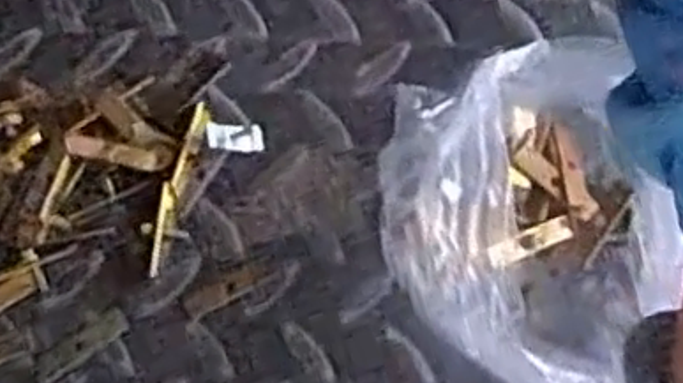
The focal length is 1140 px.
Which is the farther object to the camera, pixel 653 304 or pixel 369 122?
pixel 369 122

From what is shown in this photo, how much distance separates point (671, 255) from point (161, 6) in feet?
0.78

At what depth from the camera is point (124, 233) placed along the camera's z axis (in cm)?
46.4

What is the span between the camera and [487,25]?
0.48 meters

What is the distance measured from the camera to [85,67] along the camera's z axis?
0.48 m

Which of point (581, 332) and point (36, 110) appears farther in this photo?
point (36, 110)

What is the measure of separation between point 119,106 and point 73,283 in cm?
7.3

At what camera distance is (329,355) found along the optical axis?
1.470 feet

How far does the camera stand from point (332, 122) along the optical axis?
1.550ft

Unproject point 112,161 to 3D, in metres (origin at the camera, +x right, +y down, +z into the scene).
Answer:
(-0.093, -0.012, 0.468)

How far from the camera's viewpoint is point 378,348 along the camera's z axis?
44.8 centimetres

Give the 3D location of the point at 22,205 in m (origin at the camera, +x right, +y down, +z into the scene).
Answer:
(-0.129, 0.005, 0.470)

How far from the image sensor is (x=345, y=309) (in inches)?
17.79

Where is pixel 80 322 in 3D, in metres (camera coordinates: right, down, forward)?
(-0.102, 0.051, 0.458)

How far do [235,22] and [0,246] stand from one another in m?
0.13

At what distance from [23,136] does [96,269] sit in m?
0.07

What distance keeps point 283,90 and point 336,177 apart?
0.147ft

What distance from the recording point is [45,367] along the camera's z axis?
1.493 feet

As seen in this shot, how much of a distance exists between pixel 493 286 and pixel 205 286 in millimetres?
128

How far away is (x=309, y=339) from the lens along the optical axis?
0.45m
